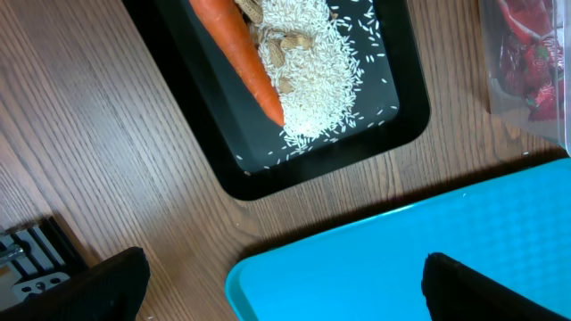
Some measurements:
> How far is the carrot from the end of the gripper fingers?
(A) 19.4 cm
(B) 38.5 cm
(A) 19.4 cm
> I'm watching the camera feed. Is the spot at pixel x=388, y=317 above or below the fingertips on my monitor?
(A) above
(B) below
(B) below
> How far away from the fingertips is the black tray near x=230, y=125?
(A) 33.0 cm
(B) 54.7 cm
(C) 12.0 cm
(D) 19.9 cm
(D) 19.9 cm
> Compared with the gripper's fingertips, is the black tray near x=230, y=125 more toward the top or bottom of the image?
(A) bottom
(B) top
(B) top
